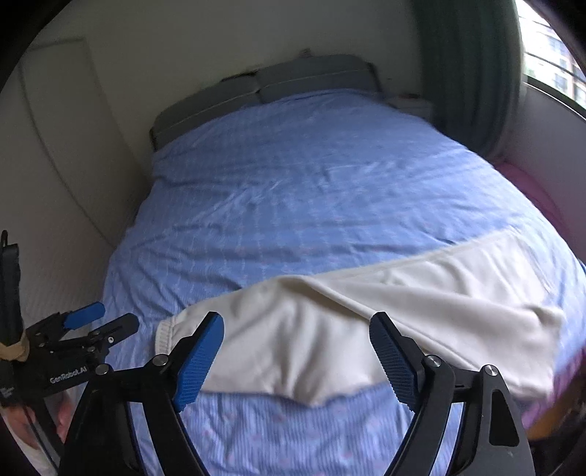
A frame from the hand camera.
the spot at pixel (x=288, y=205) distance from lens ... 25.2 inches
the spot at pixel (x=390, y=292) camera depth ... 15.8 inches
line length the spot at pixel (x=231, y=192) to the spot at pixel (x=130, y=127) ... 67.1 inches
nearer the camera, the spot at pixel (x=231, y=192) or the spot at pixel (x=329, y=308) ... the spot at pixel (x=329, y=308)
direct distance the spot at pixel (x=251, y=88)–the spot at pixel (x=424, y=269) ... 64.1 inches
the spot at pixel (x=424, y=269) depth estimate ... 16.5 inches
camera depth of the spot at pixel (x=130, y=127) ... 55.9 inches
